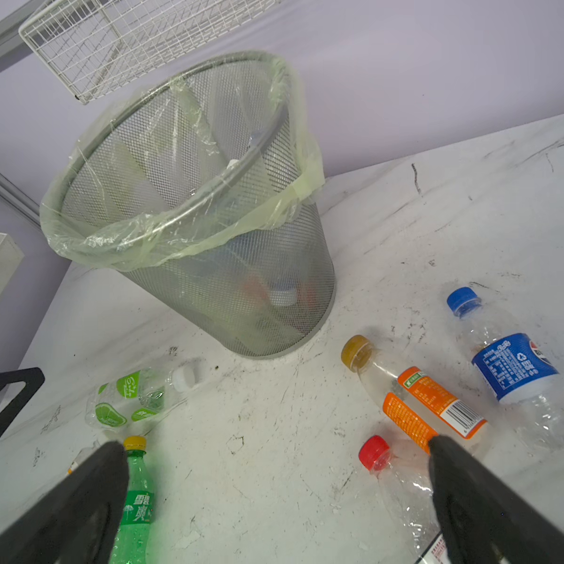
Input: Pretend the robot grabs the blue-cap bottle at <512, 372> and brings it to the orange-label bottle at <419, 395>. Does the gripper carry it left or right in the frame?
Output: Left
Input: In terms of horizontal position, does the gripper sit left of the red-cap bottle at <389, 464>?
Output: Yes
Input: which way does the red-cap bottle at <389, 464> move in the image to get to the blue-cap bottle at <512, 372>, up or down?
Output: Up
